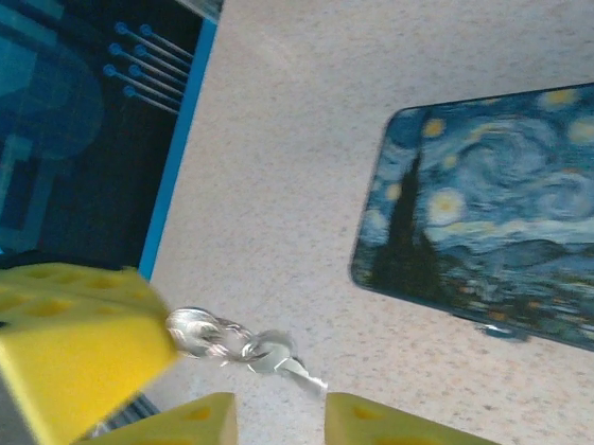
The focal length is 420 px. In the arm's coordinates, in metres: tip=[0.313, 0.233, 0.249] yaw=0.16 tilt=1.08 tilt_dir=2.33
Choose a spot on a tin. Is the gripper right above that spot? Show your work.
Tin: pixel (495, 212)
Where the gripper would land: (572, 409)
Error right in the picture: about 0.005 m, after correcting for the viewing angle (in raw pixels, the point is left of the landing spot)
Error up in the picture: about 0.101 m
Picture right, in the arm's axes = (cos(yaw), sin(yaw)) = (cos(0.16), sin(0.16)) = (0.987, 0.159)
Picture up, in the arm's axes = (-sin(yaw), cos(yaw)) = (-0.159, 0.987)
Move = error right * picture right + error up * picture up = 0.005 * (0.987, 0.159) + 0.101 * (-0.159, 0.987) = (-0.011, 0.100) m
New position = tip + move = (0.313, 0.233) + (-0.011, 0.100) = (0.302, 0.333) m
Length of the move = sqrt((-0.011)^2 + 0.100^2) = 0.101 m
Lined up (within 0.02 m)? 0.101 >= 0.02, so no
